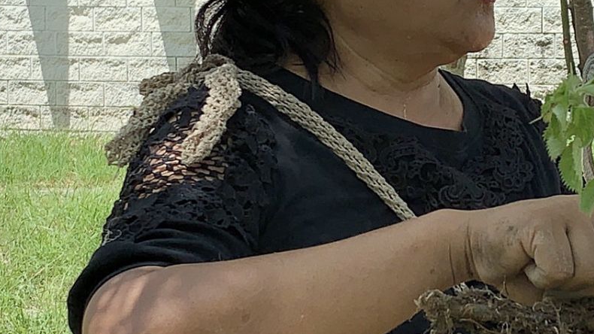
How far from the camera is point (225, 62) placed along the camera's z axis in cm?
177

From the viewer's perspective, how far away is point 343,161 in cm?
174

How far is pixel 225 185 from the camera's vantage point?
5.21 feet

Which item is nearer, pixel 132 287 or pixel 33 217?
pixel 132 287

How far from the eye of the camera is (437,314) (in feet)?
4.41

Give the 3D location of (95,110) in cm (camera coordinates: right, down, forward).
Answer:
(-144, -40, 890)

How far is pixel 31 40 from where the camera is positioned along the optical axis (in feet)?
29.2

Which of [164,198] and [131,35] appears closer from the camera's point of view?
[164,198]

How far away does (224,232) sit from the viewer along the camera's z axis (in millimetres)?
1540

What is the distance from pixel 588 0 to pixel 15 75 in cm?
519

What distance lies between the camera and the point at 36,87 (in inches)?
352

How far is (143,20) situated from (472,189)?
704cm

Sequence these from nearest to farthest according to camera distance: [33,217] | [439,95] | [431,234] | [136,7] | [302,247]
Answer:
1. [431,234]
2. [302,247]
3. [439,95]
4. [33,217]
5. [136,7]

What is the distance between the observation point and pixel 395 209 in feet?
5.67

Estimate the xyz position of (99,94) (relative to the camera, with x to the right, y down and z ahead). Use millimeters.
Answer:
(-1400, -520, 8866)

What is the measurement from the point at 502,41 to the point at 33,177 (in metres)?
3.19

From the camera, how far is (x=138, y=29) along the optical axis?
8670mm

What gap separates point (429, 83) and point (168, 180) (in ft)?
1.88

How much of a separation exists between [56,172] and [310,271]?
6.18 m

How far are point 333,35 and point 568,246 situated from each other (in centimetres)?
68

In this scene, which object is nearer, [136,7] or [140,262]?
[140,262]

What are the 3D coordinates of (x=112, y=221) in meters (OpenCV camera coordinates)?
(-0.23, 0.07, 1.55)

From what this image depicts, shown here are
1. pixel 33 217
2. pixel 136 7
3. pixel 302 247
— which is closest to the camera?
pixel 302 247
